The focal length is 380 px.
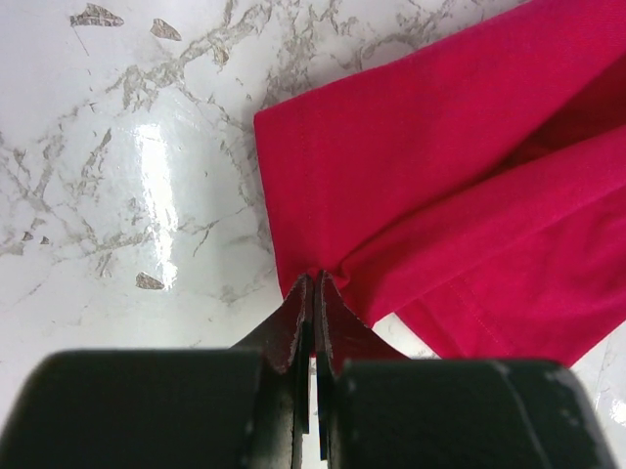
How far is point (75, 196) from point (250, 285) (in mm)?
71

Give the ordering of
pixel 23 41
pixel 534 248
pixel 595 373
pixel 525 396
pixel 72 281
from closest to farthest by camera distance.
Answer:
1. pixel 525 396
2. pixel 23 41
3. pixel 72 281
4. pixel 534 248
5. pixel 595 373

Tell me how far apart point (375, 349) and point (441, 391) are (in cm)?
4.8

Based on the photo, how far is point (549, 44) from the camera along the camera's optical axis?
0.452ft

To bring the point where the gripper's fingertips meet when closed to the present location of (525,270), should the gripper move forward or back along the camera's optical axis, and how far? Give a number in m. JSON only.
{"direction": "forward", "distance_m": 0.028}

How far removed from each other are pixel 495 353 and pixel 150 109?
18.7 centimetres

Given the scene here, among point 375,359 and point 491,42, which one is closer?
point 375,359

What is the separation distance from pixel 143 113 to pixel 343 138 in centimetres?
7.0

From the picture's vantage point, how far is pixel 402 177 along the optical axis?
0.492 ft

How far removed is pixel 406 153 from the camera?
5.76 inches

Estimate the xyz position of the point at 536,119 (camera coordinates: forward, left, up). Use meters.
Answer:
(0.150, -0.086, 0.046)

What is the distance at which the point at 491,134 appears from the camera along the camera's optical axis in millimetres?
149

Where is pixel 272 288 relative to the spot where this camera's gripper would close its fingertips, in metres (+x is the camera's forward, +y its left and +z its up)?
(0.011, 0.018, -0.004)

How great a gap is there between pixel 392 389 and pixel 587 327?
0.211 m

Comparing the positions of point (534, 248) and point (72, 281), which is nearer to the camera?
point (72, 281)

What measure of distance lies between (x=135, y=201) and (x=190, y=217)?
0.77 inches

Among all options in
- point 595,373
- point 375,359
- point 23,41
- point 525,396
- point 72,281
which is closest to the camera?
point 525,396

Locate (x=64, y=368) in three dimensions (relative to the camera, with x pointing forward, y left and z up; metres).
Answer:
(0.033, 0.022, -0.012)

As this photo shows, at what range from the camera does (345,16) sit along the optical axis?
13.3 cm

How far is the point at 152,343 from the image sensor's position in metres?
0.156

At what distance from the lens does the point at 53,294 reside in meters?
0.142

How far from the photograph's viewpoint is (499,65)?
5.43 inches

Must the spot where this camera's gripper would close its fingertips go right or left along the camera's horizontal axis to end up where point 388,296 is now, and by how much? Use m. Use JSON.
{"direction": "right", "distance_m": 0.030}

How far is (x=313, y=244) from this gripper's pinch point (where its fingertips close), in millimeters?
15

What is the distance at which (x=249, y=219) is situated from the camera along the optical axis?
149mm

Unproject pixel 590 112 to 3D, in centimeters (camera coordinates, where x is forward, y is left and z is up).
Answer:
(15.6, -11.2, 5.1)

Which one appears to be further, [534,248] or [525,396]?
[534,248]
